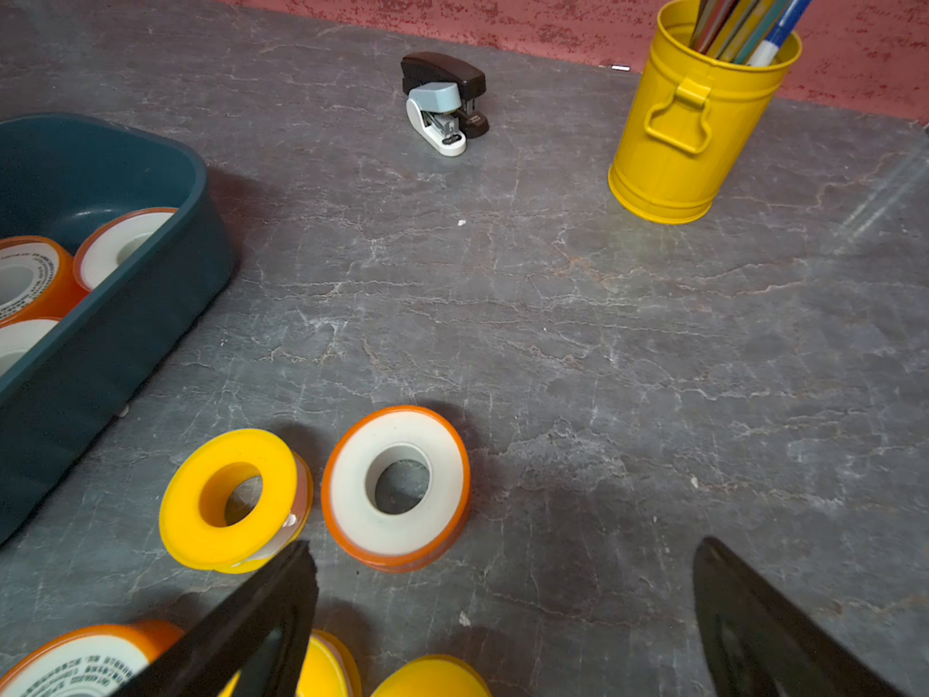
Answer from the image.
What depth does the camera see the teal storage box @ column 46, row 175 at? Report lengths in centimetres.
26.3 cm
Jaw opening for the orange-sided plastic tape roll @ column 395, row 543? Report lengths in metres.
0.069 m
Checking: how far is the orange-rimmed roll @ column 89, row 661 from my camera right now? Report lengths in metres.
0.148 m
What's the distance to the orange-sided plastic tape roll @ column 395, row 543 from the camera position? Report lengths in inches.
6.9 in
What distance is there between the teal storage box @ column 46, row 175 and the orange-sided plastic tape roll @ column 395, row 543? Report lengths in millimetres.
332 mm
